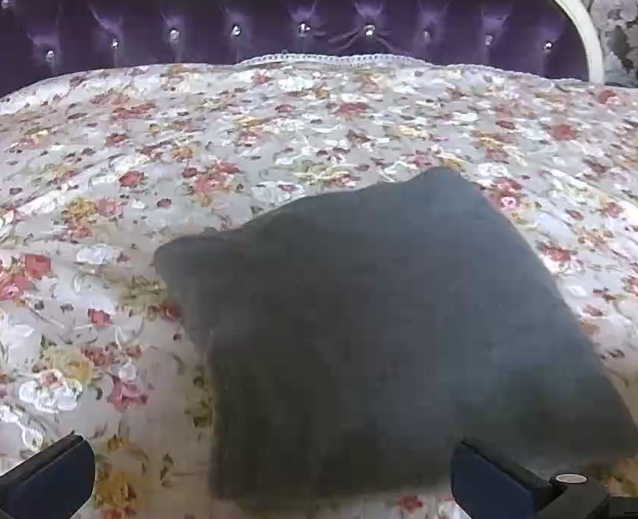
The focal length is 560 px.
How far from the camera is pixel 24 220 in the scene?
1.271ft

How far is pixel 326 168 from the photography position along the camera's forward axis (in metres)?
0.466

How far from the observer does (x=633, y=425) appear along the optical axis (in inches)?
8.18

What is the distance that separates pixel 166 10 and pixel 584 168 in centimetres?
58.4

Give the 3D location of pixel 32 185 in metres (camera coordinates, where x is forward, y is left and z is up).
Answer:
(0.442, 0.247, 0.069)

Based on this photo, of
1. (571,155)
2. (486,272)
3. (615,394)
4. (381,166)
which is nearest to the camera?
(615,394)

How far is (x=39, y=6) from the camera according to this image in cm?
66.8

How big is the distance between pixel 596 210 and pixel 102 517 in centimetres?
42.8

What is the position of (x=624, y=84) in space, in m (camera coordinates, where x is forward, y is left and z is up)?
(0.835, -0.528, 0.311)

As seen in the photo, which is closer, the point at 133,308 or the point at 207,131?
the point at 133,308

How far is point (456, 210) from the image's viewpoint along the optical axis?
34.8cm

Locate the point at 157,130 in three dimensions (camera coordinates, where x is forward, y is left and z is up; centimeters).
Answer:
(53.4, 15.8, 13.0)

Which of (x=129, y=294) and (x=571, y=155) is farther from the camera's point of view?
(x=571, y=155)

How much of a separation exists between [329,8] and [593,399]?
663 millimetres

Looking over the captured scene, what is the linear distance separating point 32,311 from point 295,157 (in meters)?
0.265

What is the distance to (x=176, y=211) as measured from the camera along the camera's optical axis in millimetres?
409

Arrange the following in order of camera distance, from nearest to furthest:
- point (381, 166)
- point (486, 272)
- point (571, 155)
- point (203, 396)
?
point (203, 396) → point (486, 272) → point (381, 166) → point (571, 155)

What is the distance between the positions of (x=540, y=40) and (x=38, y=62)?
0.733 metres

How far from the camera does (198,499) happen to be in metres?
0.213

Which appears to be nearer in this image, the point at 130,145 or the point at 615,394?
the point at 615,394

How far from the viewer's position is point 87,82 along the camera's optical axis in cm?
64.0

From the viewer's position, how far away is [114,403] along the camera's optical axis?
0.828 ft

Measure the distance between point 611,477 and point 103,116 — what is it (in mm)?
573
